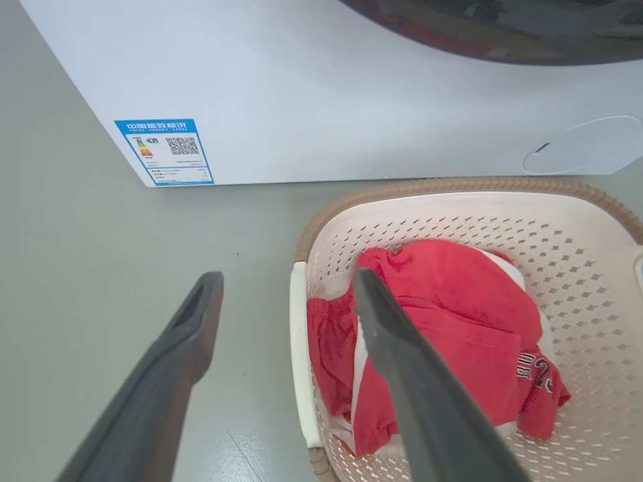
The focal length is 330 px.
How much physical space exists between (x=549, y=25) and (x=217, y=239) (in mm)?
324

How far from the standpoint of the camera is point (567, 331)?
34.0cm

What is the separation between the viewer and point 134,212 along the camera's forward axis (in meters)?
0.37

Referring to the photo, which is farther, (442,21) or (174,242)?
(174,242)

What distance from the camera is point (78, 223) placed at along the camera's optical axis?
368mm

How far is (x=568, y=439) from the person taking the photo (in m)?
0.29

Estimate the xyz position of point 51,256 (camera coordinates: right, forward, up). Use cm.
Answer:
(-31.8, 35.5, -1.7)

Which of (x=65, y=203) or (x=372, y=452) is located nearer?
(x=372, y=452)

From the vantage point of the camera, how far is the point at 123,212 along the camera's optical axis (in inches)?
14.72

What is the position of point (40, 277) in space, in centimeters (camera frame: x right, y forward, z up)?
(-32.6, 34.6, -4.2)

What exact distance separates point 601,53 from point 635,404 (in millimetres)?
273

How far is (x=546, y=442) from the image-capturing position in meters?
0.30

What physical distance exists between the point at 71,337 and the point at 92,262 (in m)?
0.09

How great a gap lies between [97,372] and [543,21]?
467mm

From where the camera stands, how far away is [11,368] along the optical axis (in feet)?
1.02

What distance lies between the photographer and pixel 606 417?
286mm

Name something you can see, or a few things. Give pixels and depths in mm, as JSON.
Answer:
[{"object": "basket", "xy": [569, 221], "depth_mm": 325}]
